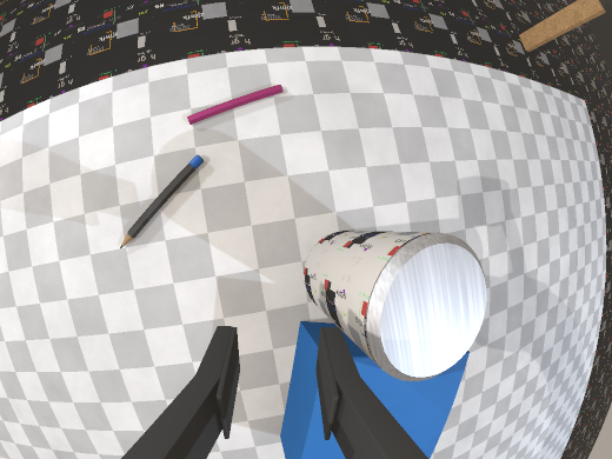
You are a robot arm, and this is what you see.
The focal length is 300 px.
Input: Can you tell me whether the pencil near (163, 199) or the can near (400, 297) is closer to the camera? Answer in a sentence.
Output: The can is nearer.
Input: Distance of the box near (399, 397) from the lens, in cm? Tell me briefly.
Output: Around 16.8 centimeters.
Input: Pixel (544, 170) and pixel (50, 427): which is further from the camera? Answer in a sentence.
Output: Pixel (544, 170) lies farther out.
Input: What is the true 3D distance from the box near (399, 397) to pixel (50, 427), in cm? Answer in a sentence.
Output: The distance is about 32.8 centimeters.
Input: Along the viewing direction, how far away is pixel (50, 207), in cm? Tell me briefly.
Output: Around 17.7 centimeters.
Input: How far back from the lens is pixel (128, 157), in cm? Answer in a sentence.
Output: The camera is 19.3 centimeters from pixel (128, 157).
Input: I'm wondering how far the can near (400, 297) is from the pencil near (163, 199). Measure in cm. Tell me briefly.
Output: About 16.9 centimeters, straight-line.
